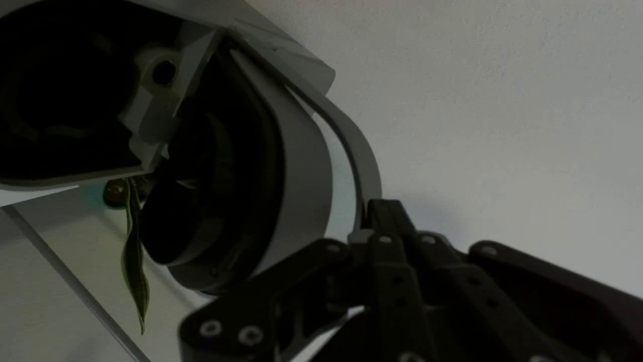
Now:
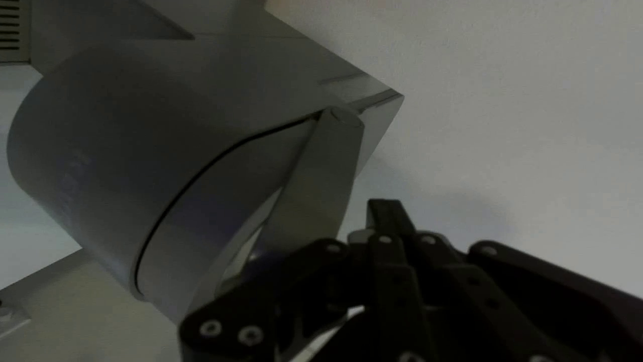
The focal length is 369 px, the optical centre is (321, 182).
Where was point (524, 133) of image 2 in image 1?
[472, 146]
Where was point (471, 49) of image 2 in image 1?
[430, 58]
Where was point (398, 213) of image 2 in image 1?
on the gripper
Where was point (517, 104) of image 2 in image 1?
[468, 118]
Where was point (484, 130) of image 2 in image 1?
[435, 141]
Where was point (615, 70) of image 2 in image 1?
[558, 93]
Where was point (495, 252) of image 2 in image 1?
on the gripper
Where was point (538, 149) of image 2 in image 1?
[484, 163]
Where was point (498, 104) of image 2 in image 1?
[450, 115]
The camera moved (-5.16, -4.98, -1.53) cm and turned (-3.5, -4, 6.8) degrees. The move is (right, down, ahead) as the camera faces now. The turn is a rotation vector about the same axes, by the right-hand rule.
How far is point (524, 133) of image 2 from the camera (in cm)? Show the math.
Match in image 1: (472, 146)
Lens distortion: small
With the camera's turn undone = (472, 146) rotated by (3.5, 4, -6.8) degrees = (498, 102)
Disparity in y = 102 − 133 = -31 px
Pixels from centre = 102 − 182 = -80 px
Depth = (focal length × move down − pixels from centre × move ahead) / disparity = (369 × (-4.98) − (-80) × (-1.53)) / (-31) = (-1837.62 − 122.4) / (-31) = -1960.02 / (-31) = 63.2 cm
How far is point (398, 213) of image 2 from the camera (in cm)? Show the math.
Match in image 1: it moves with the camera, so can't triangulate
Depth by eye ≈ 15.3 cm
